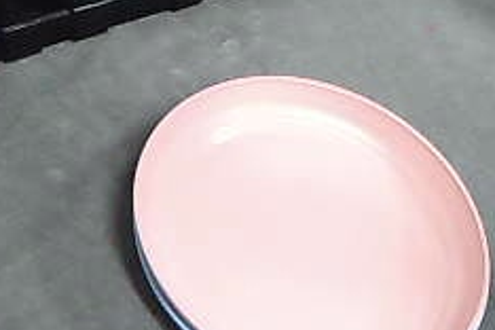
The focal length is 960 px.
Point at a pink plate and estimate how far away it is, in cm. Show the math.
Position in the image: (307, 229)
Edge pixels: (143, 150), (479, 319)
Size in pixels = sqrt((479 - 143)^2 + (319 - 150)^2) = 376 px
Real size: about 20.1 cm
Distance = focal length * real size / size in pixels = 960 * 20.1 / 376 = 51.3 cm
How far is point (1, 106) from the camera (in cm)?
54.2
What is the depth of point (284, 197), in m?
0.55
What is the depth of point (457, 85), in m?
0.68
